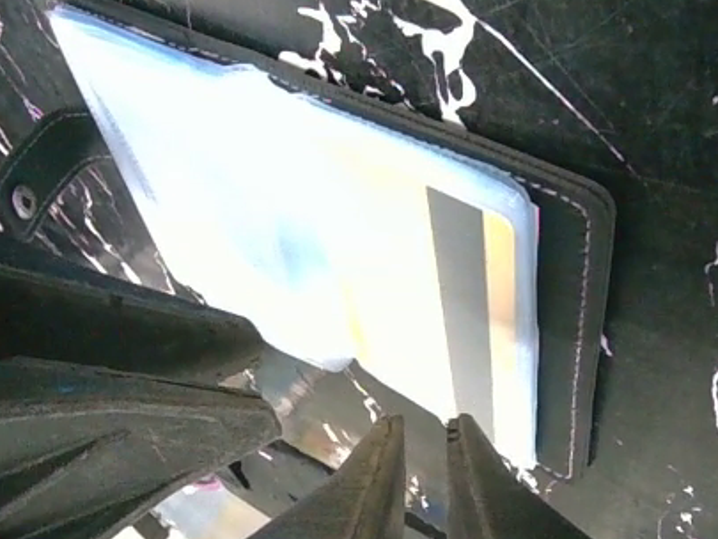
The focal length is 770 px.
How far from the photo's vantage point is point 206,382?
182 millimetres

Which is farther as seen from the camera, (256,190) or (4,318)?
(256,190)

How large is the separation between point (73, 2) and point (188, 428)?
0.110 meters

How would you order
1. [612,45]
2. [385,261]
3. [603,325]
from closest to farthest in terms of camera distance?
1. [612,45]
2. [603,325]
3. [385,261]

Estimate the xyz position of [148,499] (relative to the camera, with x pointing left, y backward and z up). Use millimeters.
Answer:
(48, -176, -52)

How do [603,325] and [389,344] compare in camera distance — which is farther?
[389,344]

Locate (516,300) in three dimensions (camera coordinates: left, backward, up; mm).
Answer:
(-31, -147, -6)

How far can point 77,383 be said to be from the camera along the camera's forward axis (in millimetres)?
154

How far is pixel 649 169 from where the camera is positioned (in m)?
0.117

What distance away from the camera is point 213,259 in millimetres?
233

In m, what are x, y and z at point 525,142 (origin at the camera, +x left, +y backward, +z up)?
(-0.029, -0.132, 0.022)

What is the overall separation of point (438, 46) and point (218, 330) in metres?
0.089

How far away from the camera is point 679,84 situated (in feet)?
0.342

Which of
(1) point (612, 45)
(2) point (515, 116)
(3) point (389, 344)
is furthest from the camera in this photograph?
(3) point (389, 344)

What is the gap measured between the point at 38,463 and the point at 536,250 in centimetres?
10.9

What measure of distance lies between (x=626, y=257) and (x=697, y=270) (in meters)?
0.013

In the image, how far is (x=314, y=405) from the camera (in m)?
0.299

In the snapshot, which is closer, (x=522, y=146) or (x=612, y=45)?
(x=612, y=45)

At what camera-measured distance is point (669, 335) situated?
139 mm

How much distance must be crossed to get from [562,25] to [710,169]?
0.030m

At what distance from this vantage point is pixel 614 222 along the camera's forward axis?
0.424ft

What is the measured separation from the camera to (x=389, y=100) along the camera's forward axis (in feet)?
0.485

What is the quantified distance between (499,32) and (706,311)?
5.9 centimetres
